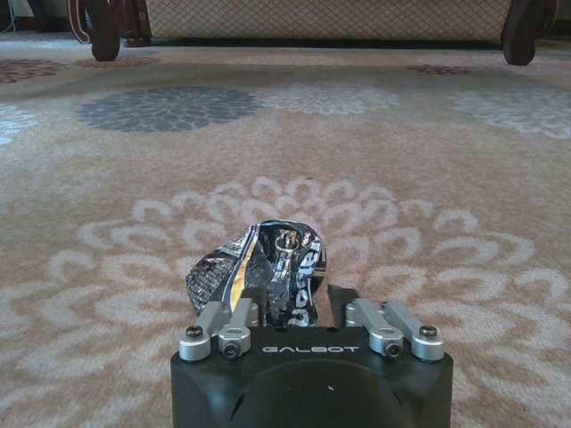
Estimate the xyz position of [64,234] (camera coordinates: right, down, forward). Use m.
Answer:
(-0.202, 0.017, 0.323)

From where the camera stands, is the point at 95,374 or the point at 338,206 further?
the point at 338,206

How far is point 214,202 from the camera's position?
375 millimetres

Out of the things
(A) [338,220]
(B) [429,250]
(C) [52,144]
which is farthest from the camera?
(C) [52,144]

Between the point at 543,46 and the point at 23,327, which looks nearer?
the point at 23,327

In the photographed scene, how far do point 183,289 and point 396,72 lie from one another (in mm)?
1045

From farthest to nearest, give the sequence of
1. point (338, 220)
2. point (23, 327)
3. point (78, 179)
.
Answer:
point (78, 179) > point (338, 220) > point (23, 327)

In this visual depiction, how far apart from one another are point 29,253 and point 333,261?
260 millimetres

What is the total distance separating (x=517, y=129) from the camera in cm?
58.9

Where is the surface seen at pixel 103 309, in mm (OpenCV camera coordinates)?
(-124, 65, 243)

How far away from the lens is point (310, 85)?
91.0 cm

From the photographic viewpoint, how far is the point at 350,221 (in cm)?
34.3

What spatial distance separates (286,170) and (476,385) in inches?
12.24

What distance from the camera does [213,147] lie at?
0.515 m

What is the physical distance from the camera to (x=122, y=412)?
182 mm

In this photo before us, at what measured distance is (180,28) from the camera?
64.28 inches

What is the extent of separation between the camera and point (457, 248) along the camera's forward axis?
1.000 ft

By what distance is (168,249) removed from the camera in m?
0.304

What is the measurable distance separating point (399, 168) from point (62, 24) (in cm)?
281.3

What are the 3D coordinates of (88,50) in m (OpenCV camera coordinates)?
(-0.863, -0.746, 1.553)

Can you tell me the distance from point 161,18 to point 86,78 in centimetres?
82.7

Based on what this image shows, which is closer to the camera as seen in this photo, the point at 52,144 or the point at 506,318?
the point at 506,318

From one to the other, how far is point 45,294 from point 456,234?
0.345 meters
